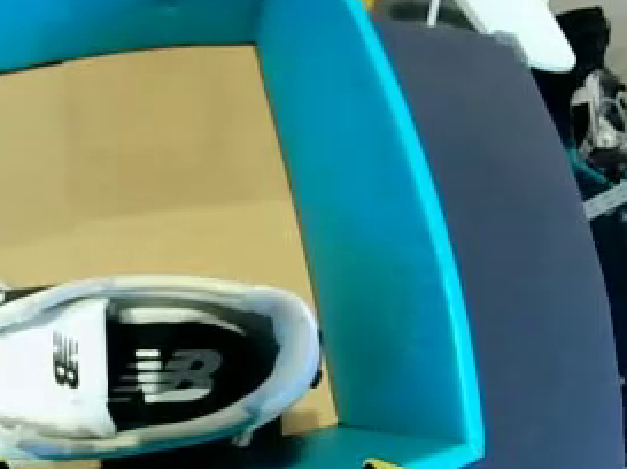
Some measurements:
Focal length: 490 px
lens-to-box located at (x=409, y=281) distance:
21.0 cm
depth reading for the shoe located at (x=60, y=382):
15.4 cm
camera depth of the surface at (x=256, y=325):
21.5 cm
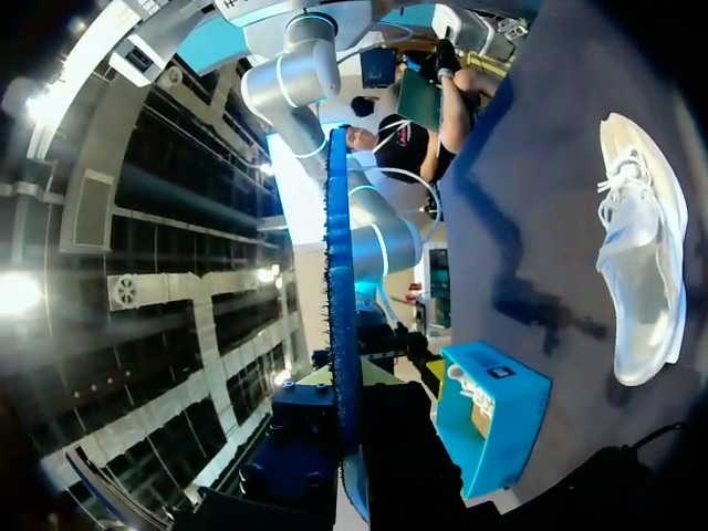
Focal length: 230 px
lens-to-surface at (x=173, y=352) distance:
304.7 cm
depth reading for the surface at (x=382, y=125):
139.3 cm
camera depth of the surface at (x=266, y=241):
593.5 cm
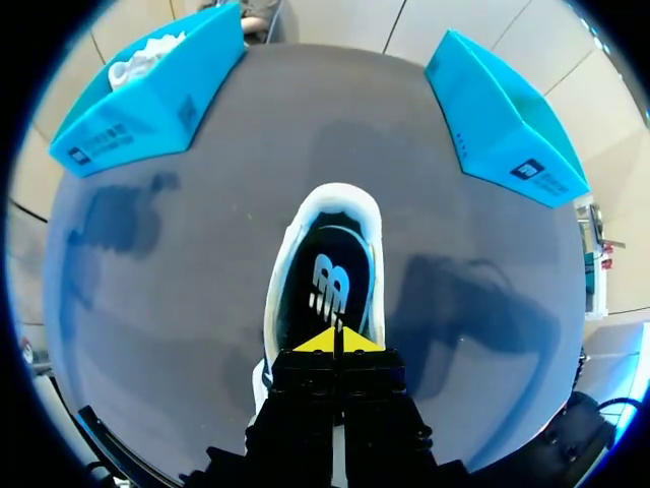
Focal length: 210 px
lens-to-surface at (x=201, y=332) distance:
18.4 cm
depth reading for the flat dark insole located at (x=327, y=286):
14.1 cm
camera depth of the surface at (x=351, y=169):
24.8 cm
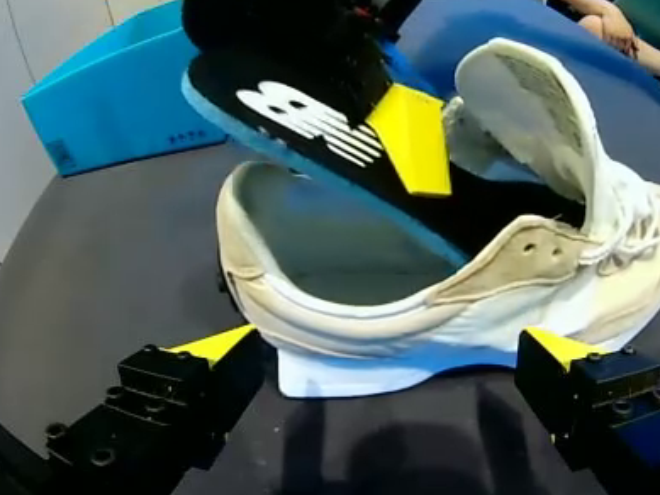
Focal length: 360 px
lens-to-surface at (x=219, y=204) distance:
13.6 cm
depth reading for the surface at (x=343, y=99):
13.7 cm
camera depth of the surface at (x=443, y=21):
57.1 cm
